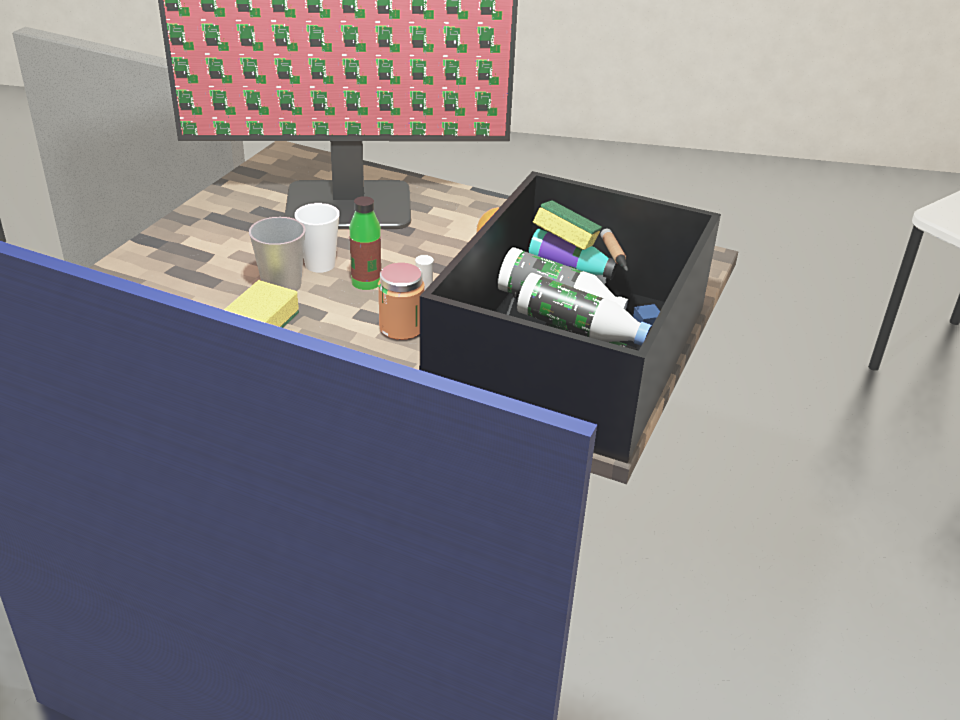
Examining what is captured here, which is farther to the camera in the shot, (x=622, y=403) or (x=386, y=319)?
(x=386, y=319)

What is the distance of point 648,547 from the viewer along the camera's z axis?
7.424ft

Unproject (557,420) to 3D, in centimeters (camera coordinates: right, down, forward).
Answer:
(7.6, 5.9, 103.2)

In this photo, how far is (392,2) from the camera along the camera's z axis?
167.6cm

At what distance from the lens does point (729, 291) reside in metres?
3.098

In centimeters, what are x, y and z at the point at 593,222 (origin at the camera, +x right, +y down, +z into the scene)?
(17.7, -21.4, 164.6)

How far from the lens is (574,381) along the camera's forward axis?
1.328 meters

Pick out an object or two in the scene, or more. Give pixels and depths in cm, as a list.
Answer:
- sponge (567, 225): 153.7 cm
- cup (319, 236): 166.0 cm

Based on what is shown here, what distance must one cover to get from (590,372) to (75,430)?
67.2 cm

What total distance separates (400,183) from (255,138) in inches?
11.19

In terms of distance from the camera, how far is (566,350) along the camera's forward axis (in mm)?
1306

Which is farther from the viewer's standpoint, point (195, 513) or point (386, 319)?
point (386, 319)

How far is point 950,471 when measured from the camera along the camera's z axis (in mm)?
2497

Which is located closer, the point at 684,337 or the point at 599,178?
the point at 684,337

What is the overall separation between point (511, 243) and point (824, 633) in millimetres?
1072

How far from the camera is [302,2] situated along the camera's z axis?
166.5cm

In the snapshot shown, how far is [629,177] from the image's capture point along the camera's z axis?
366.8 cm

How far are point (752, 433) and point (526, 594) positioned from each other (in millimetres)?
1534
